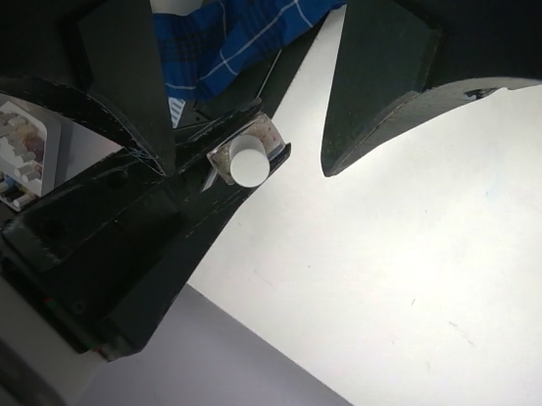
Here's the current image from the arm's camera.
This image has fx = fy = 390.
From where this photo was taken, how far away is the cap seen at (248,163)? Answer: 17 cm
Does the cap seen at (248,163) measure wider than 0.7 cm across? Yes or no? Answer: Yes
